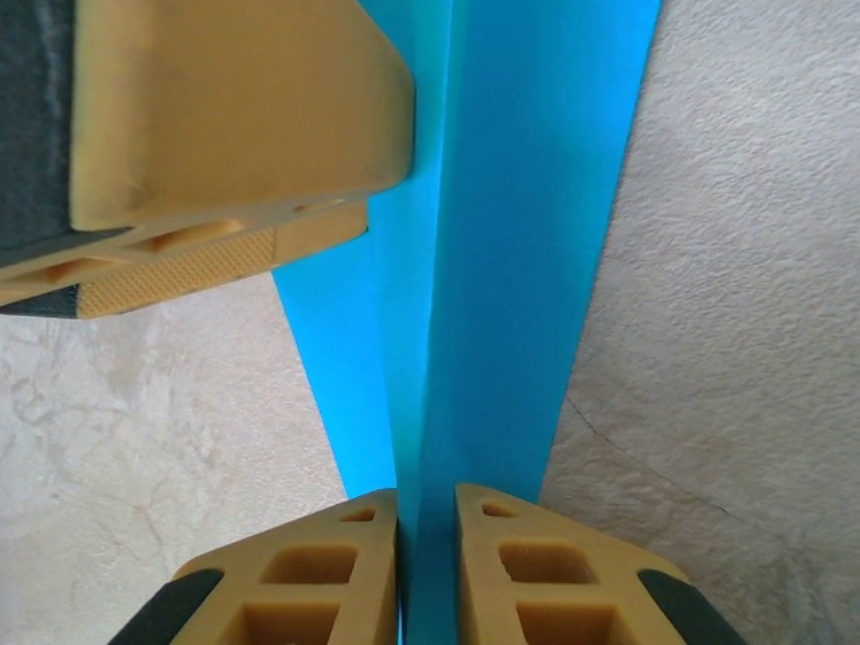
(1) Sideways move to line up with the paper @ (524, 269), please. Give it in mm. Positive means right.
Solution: 14
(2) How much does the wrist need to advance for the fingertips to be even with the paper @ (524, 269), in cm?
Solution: 0.6
